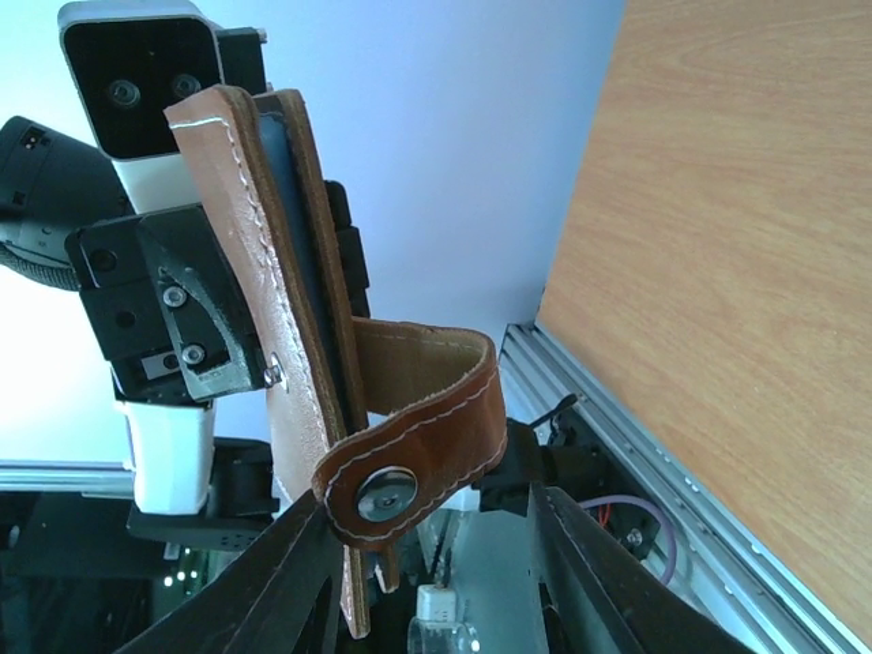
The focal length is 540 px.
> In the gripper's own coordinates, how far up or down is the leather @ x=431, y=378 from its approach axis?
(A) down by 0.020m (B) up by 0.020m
B
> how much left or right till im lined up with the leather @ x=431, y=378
left by 0.001m
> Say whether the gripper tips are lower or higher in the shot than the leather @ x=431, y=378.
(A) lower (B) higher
A
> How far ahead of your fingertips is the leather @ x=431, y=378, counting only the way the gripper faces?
0.013m
